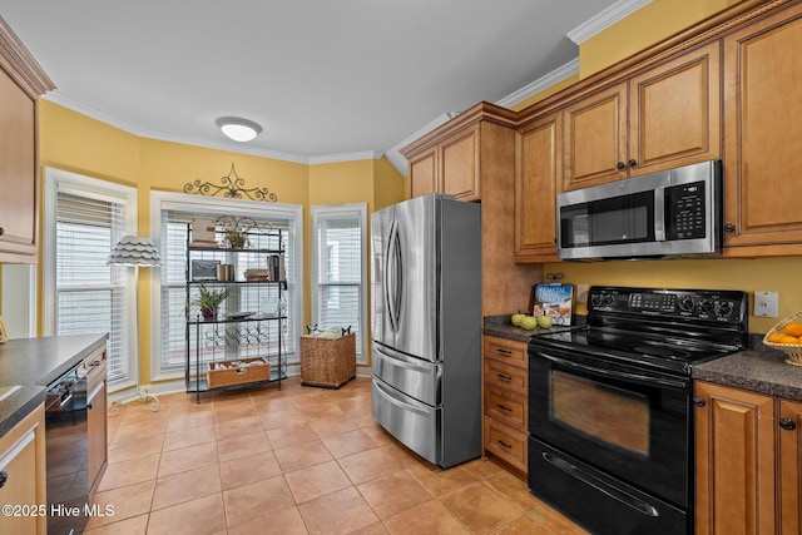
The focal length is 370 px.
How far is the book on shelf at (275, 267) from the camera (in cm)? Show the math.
Edges: (275, 253), (277, 281)
Physical size ≈ 30.5 cm
Size in pixels = sqrt((277 - 275)^2 + (281 - 253)^2) = 28 px
Distance from the camera = focal length * physical size / size in pixels = 370 * 30.5 / 28 = 403.0 cm
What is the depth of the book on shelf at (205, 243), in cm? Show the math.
Edges: (189, 243), (218, 244)
Physical size ≈ 28.6 cm
Size in pixels = sqrt((218 - 189)^2 + (244 - 243)^2) = 29 px
Distance from the camera = focal length * physical size / size in pixels = 370 * 28.6 / 29 = 364.9 cm
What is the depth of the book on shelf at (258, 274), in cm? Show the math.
Edges: (243, 274), (269, 274)
Physical size ≈ 28.0 cm
Size in pixels = 269 - 243 = 26 px
Distance from the camera = focal length * physical size / size in pixels = 370 * 28.0 / 26 = 398.5 cm
